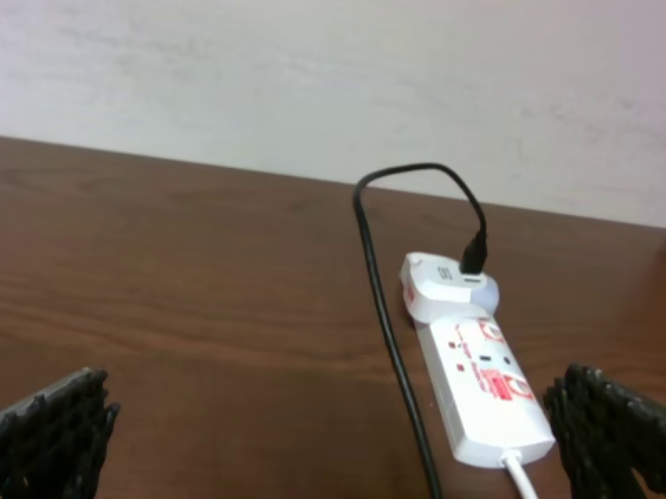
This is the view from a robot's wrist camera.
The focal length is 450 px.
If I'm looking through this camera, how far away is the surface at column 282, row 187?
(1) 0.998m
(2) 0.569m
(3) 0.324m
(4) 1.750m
2

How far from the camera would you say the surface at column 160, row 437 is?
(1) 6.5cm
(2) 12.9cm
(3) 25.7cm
3

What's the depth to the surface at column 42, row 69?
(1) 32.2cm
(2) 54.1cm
2

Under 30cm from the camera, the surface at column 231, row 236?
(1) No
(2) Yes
1

